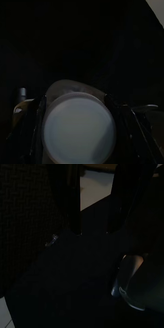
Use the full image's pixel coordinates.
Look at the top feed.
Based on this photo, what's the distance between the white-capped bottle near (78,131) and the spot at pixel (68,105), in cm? approximately 1.3 centimeters
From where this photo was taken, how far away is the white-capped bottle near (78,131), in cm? approximately 8.3 centimeters
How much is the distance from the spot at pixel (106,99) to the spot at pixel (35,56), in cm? approximately 46.8 centimeters
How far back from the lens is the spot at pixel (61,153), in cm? approximately 8.0 centimeters
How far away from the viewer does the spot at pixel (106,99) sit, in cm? approximately 10.3 centimeters
